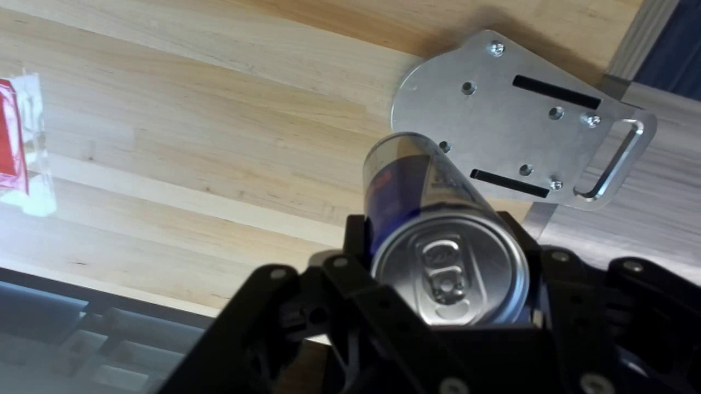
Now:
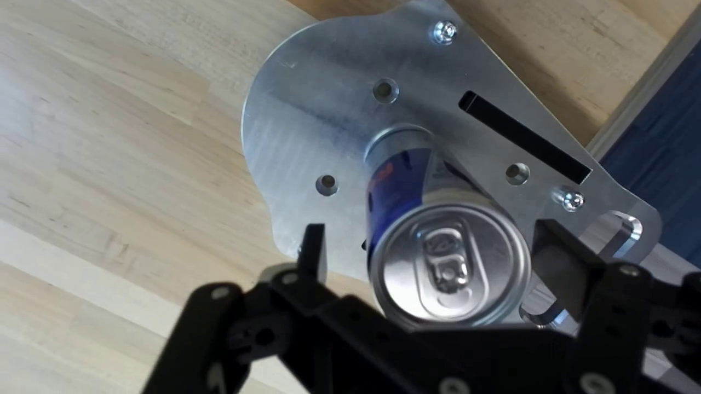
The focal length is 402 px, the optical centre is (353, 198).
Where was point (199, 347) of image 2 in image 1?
on the gripper
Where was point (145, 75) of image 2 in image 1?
[331, 112]
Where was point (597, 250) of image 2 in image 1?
[617, 145]
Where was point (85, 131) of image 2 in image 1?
[303, 150]
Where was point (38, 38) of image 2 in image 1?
[273, 108]
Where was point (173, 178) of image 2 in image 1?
[354, 163]
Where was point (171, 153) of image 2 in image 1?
[350, 150]
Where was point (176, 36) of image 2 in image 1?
[344, 87]
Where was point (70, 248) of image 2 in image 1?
[303, 215]
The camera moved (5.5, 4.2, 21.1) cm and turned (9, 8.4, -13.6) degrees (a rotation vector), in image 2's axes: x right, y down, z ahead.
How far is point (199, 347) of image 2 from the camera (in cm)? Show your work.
In image 1: it moves with the camera, so can't triangulate
Depth by eye ≈ 8.9 cm
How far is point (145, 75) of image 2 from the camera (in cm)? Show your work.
In image 1: (331, 112)
Lens distortion: small
Without the rotation = (331, 112) rotated by (-9, -8.4, 13.6) degrees = (286, 165)
Parallax in x = 286 - 145 = 141 px
Pixels from centre = 286 - 353 = -67 px
Depth = (focal length · move right - pixels from centre · move ahead) / parallax = (402 · 5.5 - (-67) · 21.1) / 141 = (2211 - (-1413.7)) / 141 = 3624.7 / 141 = 25.7 cm
